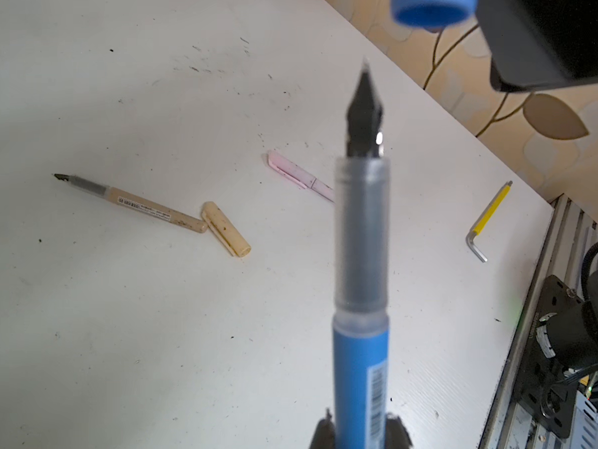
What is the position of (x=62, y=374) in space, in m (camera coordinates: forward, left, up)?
(0.251, 0.156, -0.095)

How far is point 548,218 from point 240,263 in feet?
1.63

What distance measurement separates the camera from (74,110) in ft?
1.20

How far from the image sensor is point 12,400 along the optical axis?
239 mm

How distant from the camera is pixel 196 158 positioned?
1.221ft

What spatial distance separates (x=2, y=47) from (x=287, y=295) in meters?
0.35

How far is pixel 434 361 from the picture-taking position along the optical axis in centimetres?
31.4

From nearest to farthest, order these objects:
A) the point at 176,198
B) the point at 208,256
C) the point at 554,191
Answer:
the point at 208,256 → the point at 176,198 → the point at 554,191

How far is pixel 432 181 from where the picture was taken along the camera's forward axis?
1.497ft

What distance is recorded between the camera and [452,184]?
465 mm

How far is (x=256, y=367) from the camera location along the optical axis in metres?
0.28

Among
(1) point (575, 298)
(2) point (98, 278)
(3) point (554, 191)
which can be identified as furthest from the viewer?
(3) point (554, 191)

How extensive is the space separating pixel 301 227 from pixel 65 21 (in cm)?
32.9

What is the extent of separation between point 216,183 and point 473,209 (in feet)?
1.13

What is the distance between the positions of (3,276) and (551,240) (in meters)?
0.63

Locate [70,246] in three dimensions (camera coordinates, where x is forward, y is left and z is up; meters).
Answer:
(0.297, 0.174, -0.017)

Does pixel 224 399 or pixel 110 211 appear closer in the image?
pixel 224 399

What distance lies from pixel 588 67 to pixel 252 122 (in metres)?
0.37

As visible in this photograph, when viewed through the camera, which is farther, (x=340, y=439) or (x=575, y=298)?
(x=575, y=298)

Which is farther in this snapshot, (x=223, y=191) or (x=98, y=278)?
(x=223, y=191)

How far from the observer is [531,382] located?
31.3 centimetres

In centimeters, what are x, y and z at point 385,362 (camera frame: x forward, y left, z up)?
(6.4, -1.8, -2.6)

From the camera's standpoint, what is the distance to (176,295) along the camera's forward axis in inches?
11.62
